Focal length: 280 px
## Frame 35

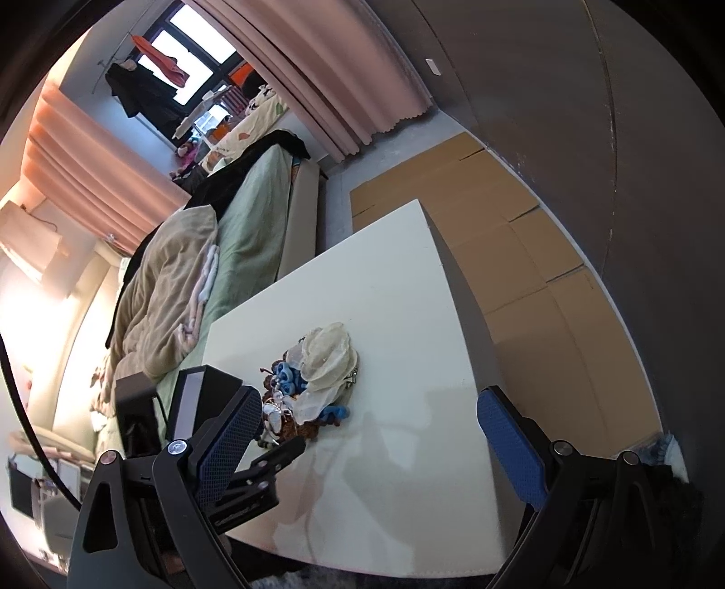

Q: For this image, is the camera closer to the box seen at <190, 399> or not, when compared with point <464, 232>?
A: Yes.
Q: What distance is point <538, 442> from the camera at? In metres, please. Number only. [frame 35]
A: 0.068
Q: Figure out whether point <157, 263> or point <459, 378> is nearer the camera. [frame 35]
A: point <459, 378>
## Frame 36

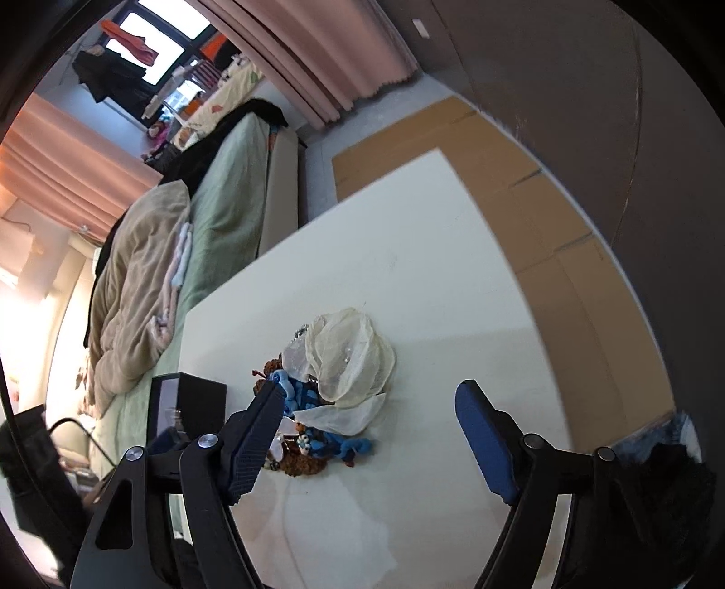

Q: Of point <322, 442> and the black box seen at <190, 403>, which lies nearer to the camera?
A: point <322, 442>
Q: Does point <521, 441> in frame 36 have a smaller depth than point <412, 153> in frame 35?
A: Yes.
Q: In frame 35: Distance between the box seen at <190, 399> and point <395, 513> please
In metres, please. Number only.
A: 0.349
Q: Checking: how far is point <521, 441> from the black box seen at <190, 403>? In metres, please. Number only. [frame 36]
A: 0.276
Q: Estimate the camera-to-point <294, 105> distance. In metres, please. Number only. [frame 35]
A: 1.173
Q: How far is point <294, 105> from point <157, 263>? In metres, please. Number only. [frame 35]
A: 1.116
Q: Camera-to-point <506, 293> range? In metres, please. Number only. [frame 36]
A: 0.151
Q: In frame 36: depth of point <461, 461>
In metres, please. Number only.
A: 0.133
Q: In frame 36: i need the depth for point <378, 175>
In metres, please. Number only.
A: 0.973
